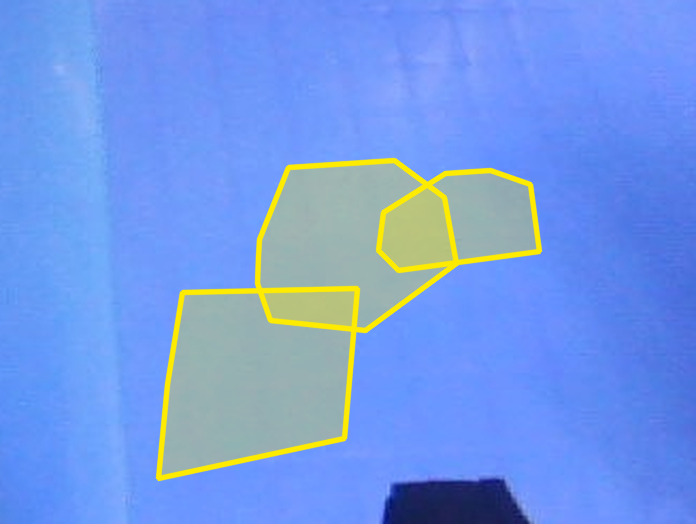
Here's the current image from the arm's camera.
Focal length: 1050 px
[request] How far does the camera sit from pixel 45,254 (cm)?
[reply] 13.9 cm.
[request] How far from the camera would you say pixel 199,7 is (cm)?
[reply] 34.2 cm.
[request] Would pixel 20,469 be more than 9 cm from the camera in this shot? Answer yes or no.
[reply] Yes.
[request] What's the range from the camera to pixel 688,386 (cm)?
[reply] 30.9 cm.
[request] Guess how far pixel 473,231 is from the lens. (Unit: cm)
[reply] 31.9 cm.
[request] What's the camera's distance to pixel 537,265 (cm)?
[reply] 31.7 cm.
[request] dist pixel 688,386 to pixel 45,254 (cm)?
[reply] 21.9 cm.
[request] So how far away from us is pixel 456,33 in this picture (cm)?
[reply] 35.2 cm.
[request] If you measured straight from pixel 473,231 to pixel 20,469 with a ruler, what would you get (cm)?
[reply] 21.8 cm.
